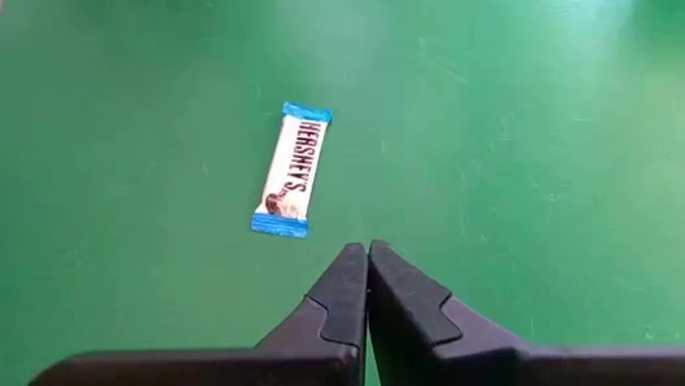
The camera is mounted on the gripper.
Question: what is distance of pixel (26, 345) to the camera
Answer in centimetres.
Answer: About 22.8 cm from the camera.

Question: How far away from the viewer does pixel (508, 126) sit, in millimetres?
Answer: Maybe 284 mm.

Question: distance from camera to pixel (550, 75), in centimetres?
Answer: 30.2 cm, roughly.

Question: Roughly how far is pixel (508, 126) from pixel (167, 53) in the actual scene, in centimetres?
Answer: About 25.4 cm apart.

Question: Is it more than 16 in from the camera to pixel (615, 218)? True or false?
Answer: false

